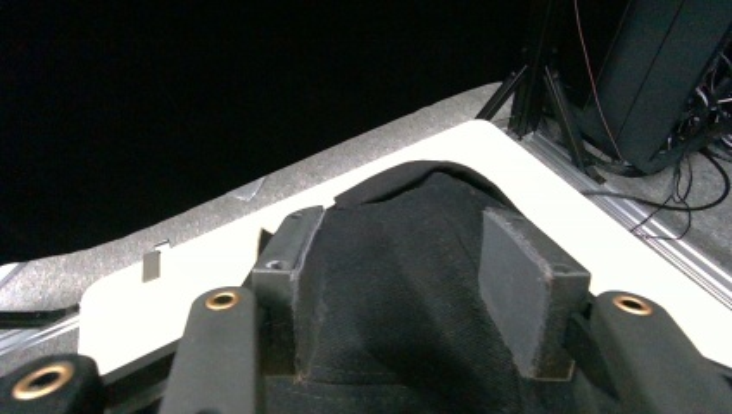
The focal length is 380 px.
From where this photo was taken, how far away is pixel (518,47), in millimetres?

1338

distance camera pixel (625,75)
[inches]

44.6

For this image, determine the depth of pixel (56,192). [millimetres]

994

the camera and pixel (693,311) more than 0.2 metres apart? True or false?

true

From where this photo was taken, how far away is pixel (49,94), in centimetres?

83.8

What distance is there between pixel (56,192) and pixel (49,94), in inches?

11.4

